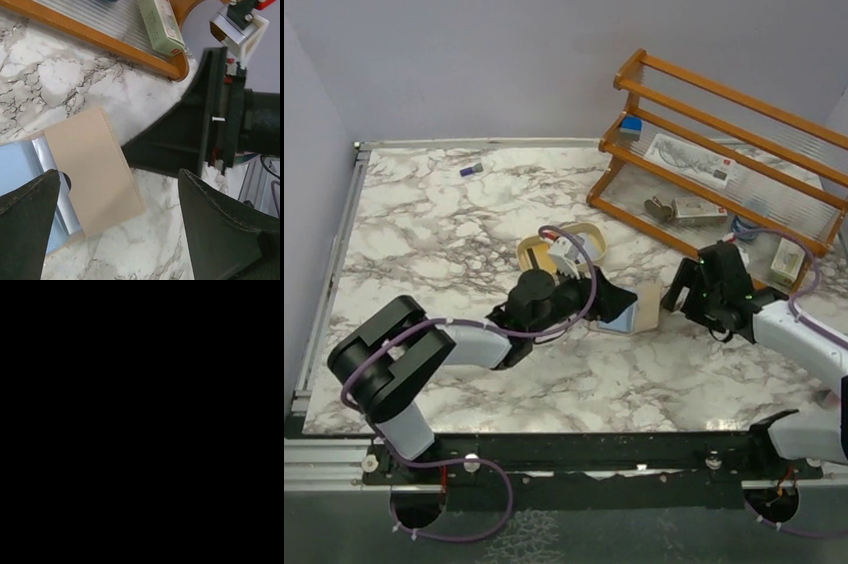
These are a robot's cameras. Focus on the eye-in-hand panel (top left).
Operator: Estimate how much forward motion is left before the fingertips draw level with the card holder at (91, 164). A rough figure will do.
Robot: 4 centimeters.
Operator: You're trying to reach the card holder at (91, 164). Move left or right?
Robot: From what I can see, left.
